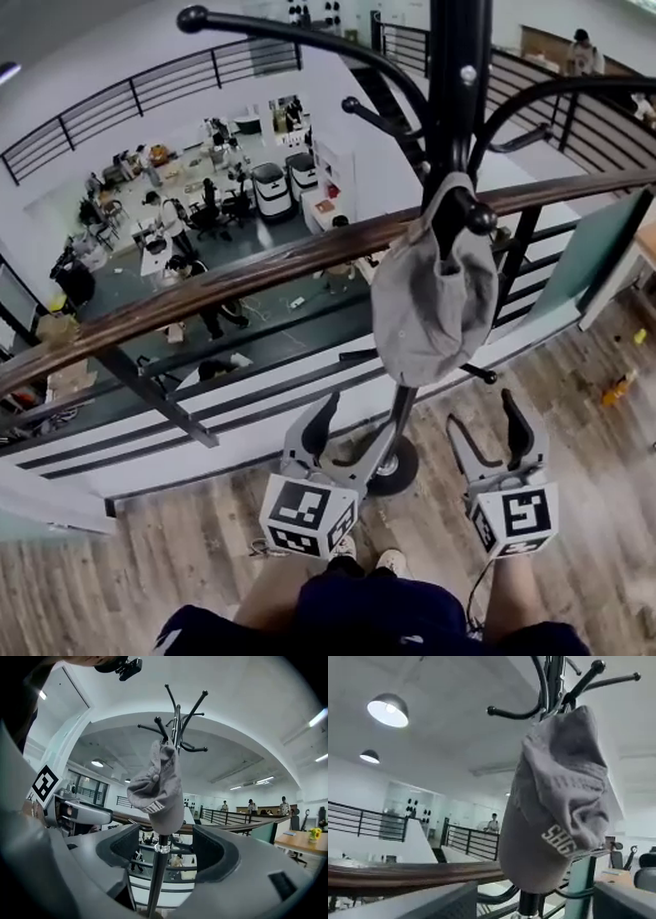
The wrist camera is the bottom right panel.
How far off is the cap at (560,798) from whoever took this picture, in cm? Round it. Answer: Around 11 cm.
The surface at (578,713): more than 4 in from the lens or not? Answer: yes
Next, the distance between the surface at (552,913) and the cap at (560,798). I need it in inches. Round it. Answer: It comes to 47 in.
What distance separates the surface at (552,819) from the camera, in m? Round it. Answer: Approximately 0.12 m.
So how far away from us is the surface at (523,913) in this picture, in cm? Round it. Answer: 21 cm, roughly.
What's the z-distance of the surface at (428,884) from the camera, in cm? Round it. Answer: Roughly 43 cm from the viewpoint.
